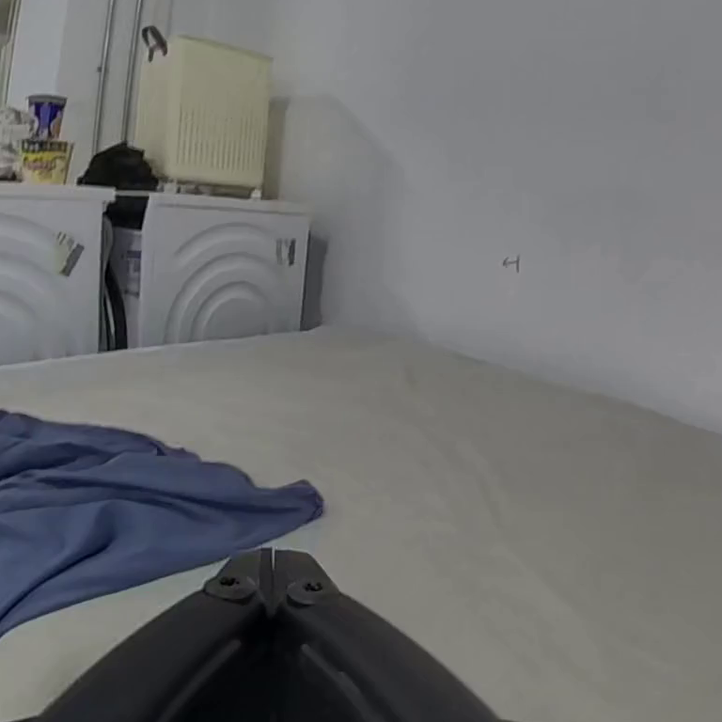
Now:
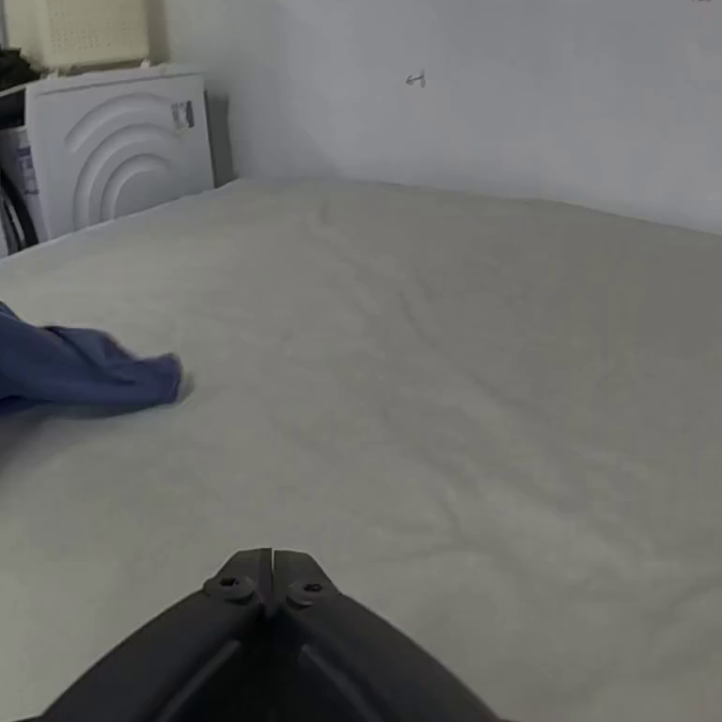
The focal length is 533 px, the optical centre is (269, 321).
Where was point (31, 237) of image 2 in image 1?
[122, 336]
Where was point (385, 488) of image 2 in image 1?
[463, 662]
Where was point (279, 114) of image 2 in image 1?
[374, 268]
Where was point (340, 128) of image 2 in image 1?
[431, 294]
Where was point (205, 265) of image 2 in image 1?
[299, 414]
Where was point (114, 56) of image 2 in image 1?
[230, 180]
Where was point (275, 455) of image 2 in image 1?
hidden
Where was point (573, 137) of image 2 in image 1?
[649, 339]
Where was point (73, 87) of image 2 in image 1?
[193, 205]
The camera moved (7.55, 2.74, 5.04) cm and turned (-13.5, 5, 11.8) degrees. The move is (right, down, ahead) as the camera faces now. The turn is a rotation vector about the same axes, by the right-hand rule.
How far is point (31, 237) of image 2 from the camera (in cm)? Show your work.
Same point in image 1: (122, 336)
Lens distortion: too large to triangulate
Depth by eye ≈ 118.4 cm
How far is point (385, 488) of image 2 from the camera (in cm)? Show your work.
Same point in image 1: (463, 662)
Lens distortion: too large to triangulate
Depth by eye ≈ 33.0 cm
